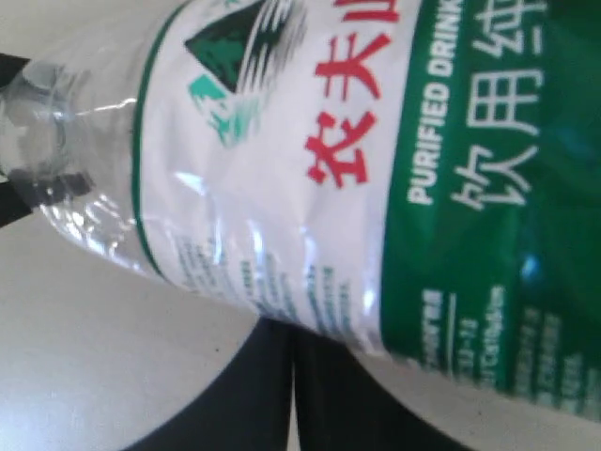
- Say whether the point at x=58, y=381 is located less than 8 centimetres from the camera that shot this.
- no
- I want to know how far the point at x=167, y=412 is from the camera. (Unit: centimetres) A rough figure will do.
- 16 centimetres
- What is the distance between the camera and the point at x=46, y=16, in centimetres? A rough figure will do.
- 21 centimetres
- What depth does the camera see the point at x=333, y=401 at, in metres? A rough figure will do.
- 0.07 metres
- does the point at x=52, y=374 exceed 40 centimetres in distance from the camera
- no
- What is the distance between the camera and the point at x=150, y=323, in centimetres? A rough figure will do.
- 17 centimetres
